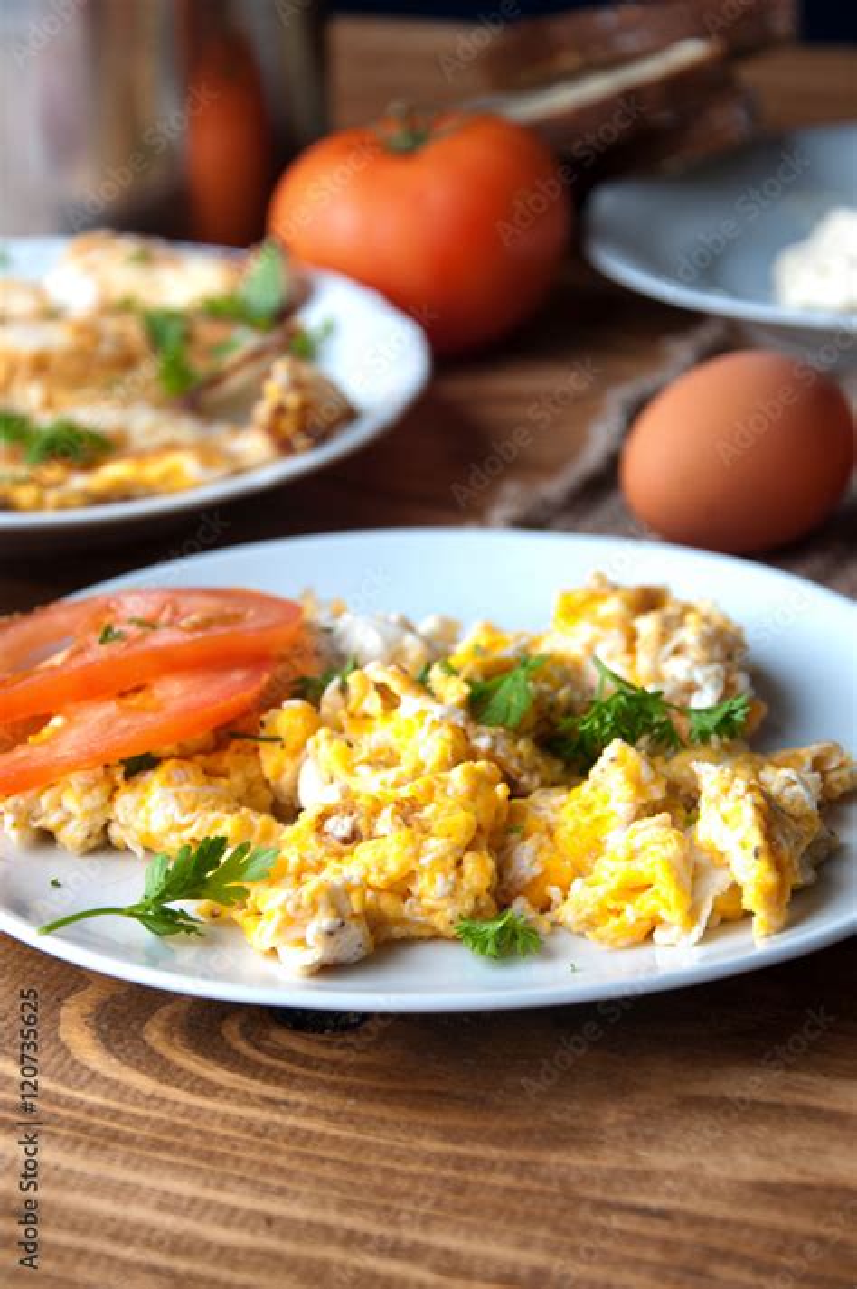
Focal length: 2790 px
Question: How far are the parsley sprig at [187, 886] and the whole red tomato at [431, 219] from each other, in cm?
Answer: Estimated: 38.6 centimetres.

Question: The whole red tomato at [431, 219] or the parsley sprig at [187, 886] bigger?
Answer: The whole red tomato is bigger.

